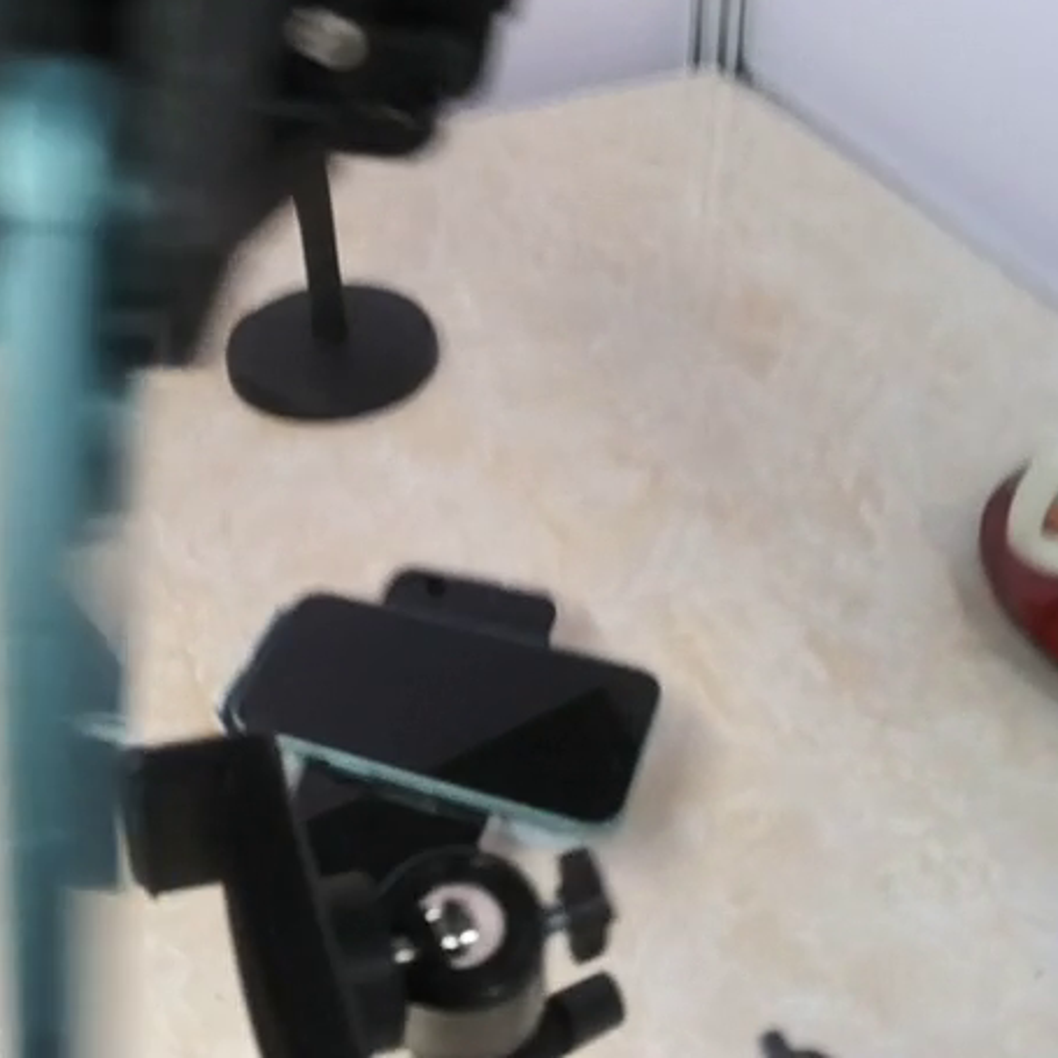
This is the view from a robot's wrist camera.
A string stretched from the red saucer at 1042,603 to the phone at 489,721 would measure 9.5in.
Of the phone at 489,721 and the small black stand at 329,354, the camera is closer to the phone.
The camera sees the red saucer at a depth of 17.6in.
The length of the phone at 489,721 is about 5.8in.
